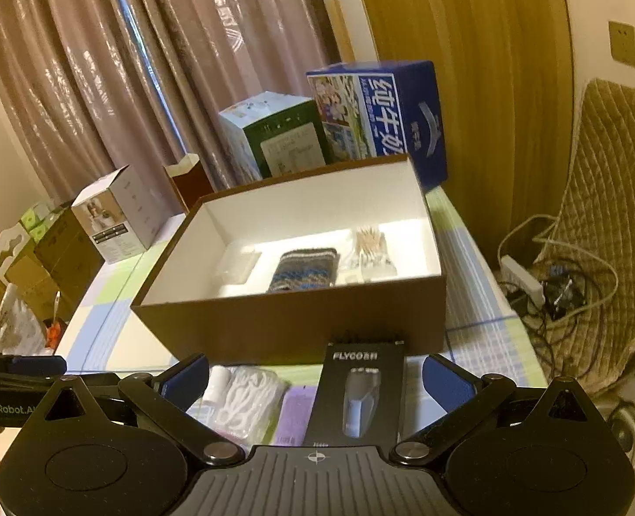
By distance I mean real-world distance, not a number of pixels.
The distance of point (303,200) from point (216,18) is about 1172 millimetres.
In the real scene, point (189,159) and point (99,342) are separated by 420 millimetres, point to point.
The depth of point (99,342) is 493 millimetres.
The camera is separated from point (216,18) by 1074 millimetres.
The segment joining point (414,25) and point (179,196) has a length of 584 millimetres.
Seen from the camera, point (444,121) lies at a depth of 627 millimetres.
